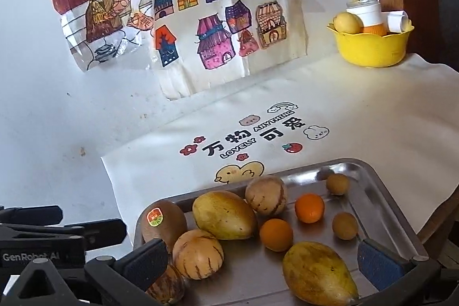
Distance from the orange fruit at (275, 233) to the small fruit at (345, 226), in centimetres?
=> Around 7.3 centimetres
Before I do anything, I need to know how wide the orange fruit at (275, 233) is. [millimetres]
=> Around 34 millimetres
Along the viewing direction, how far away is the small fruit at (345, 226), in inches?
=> Around 11.5 inches
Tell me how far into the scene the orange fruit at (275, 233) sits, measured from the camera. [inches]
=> Around 11.6 inches
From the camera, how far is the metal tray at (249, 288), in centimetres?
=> Around 27.5 centimetres
